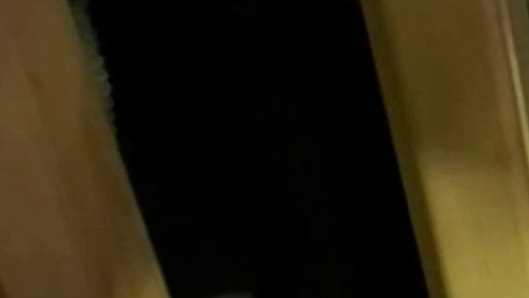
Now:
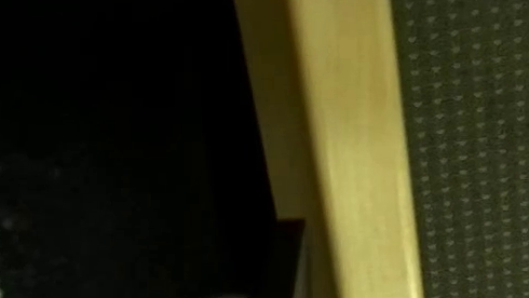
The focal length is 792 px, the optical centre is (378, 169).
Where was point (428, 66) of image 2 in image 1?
out of view
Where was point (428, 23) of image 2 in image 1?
out of view
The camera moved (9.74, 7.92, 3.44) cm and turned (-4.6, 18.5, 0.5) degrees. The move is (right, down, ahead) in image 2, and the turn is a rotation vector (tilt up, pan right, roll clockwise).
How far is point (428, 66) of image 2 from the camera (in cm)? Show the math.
Same point in image 1: out of view, so can't triangulate
Depth by eye: about 90.6 cm
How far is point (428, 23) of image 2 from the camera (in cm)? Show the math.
Same point in image 1: out of view, so can't triangulate
Depth by eye: about 88.4 cm
